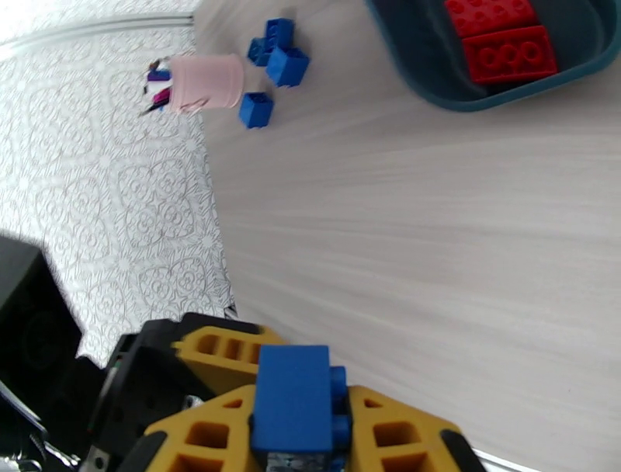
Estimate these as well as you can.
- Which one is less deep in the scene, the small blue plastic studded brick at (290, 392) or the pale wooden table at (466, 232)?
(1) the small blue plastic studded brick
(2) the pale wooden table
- (1)
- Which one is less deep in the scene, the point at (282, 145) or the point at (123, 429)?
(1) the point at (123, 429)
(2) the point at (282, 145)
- (1)
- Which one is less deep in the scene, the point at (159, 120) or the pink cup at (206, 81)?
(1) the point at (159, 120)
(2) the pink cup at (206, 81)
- (2)
